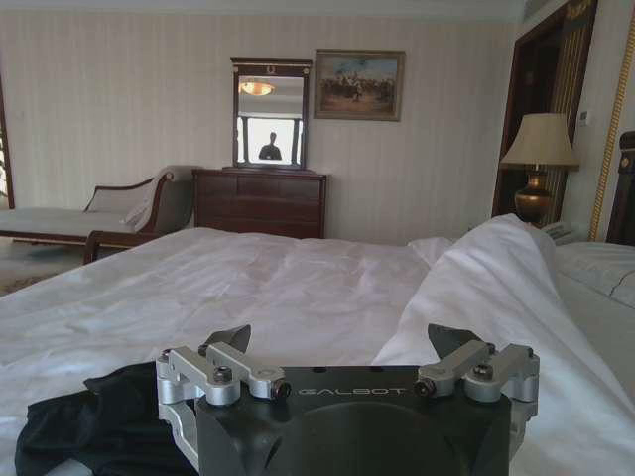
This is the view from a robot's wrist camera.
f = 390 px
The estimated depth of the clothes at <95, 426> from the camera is 0.46 m.
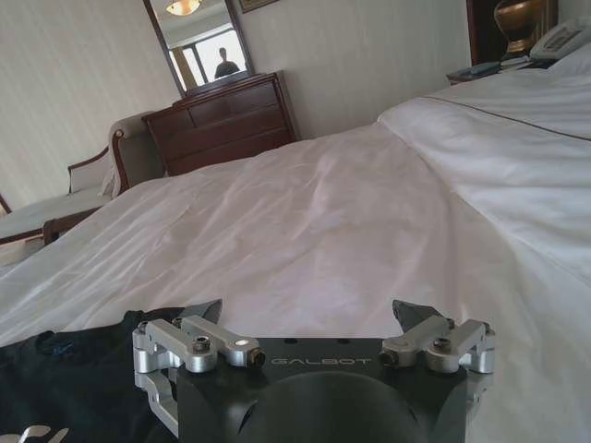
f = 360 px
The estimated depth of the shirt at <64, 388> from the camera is 0.46 m.
